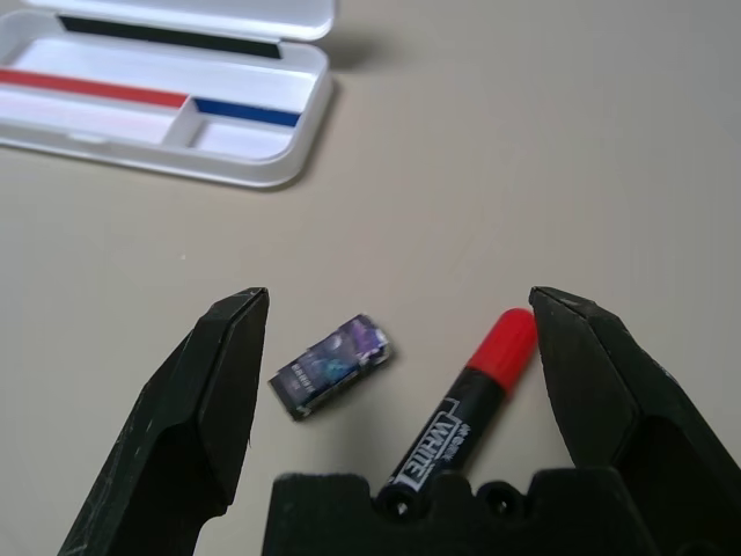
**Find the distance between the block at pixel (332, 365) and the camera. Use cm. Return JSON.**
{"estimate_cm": 15.5}

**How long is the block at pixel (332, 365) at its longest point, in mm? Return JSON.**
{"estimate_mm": 42}

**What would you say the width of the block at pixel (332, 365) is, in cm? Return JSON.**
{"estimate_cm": 1.7}

